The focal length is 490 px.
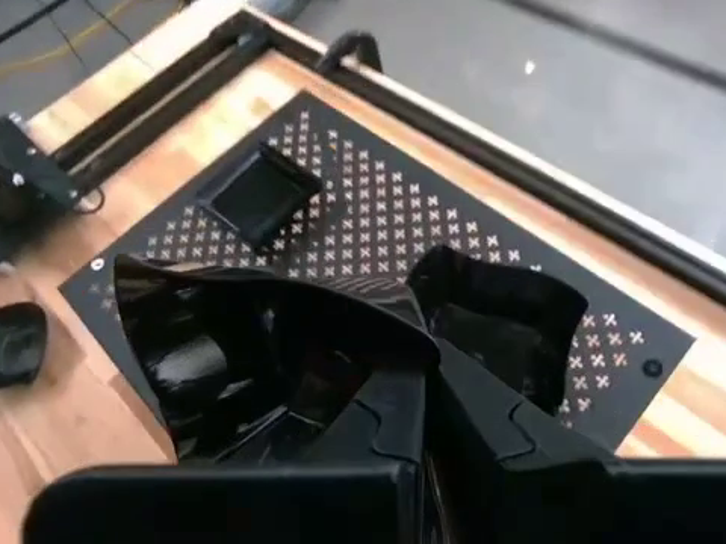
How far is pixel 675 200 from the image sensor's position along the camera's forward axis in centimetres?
138.4

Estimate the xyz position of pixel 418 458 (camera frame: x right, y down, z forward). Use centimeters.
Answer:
(0.7, 2.4, 6.2)

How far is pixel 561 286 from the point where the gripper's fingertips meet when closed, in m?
0.15

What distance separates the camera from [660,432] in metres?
0.37

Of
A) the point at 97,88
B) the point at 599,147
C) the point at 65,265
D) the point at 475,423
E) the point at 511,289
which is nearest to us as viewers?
the point at 475,423

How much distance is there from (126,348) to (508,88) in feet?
5.51

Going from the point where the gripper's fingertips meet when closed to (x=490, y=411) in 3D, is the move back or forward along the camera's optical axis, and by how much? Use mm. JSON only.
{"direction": "back", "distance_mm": 39}

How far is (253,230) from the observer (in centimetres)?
31.5

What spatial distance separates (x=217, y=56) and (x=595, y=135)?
129.0 cm

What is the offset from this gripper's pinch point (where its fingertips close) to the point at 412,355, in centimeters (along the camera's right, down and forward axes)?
(-0.5, -0.3, -1.6)

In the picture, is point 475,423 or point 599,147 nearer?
point 475,423

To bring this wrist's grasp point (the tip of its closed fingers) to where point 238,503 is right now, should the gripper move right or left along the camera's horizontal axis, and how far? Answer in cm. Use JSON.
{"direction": "left", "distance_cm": 2.4}

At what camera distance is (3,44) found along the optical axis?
7.662ft

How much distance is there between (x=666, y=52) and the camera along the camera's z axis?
1.65m

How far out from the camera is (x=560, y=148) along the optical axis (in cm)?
153.5

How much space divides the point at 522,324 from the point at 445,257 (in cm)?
5.5

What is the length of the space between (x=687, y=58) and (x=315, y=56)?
1.61m

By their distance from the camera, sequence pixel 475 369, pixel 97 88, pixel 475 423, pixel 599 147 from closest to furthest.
pixel 475 423, pixel 475 369, pixel 97 88, pixel 599 147

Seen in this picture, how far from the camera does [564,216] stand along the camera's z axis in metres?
0.47

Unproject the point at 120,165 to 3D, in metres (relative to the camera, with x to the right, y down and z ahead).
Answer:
(-0.292, -0.129, 0.599)

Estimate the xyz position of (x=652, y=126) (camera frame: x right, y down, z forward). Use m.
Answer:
(0.926, -0.466, 1.519)

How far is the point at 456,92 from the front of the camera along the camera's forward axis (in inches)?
67.67

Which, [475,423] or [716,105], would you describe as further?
[716,105]

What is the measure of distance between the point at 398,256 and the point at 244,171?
0.12 metres

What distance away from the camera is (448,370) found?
0.281ft

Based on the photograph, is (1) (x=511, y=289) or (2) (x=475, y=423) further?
(1) (x=511, y=289)

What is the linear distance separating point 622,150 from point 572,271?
4.755 ft
